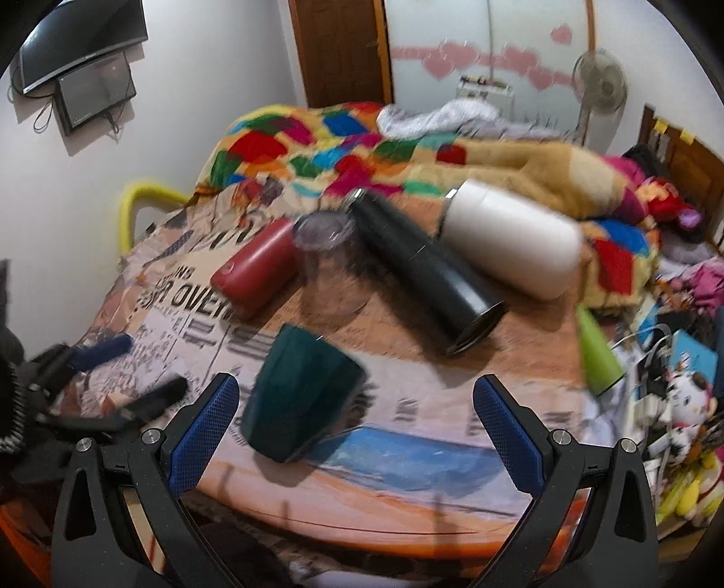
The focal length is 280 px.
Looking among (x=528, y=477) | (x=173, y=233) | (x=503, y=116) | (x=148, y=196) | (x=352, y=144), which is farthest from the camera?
(x=503, y=116)

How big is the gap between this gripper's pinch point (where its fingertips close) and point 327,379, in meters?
0.041

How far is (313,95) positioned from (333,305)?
2.875m

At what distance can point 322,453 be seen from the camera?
0.634 feet

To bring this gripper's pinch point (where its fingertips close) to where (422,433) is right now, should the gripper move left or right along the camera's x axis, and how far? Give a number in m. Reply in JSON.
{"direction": "right", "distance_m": 0.052}

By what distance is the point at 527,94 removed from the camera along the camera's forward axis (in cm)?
125.0

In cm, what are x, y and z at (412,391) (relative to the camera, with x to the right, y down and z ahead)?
(4.8, 7.5, 21.5)

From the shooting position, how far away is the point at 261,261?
0.857 feet

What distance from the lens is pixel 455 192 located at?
24.2cm

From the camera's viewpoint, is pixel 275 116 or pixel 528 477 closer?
pixel 528 477

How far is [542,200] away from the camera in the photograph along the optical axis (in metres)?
0.462

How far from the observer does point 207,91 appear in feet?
4.043

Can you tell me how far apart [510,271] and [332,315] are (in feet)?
0.575

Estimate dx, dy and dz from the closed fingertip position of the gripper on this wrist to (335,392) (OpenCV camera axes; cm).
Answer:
(-1.2, 2.2, 4.0)

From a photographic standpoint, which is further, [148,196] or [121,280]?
[148,196]

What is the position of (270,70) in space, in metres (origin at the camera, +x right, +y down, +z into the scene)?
(-0.718, -1.990, 1.744)

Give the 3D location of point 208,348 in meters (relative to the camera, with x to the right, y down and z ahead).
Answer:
(-0.156, 0.053, 0.271)

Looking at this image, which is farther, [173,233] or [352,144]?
[352,144]

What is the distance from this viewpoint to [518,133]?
53.7 centimetres

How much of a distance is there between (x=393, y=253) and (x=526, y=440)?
19.3 cm

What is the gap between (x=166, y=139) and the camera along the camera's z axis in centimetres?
108.4

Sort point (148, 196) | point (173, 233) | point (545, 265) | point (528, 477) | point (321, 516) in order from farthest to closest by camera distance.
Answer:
point (148, 196) → point (173, 233) → point (545, 265) → point (321, 516) → point (528, 477)

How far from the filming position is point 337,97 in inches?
87.51

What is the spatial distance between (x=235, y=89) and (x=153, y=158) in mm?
910

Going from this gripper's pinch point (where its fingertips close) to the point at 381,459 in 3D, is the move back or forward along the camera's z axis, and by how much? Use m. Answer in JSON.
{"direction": "forward", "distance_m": 0.056}

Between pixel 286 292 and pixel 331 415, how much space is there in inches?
6.41

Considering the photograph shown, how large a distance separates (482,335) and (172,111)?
5.756 feet
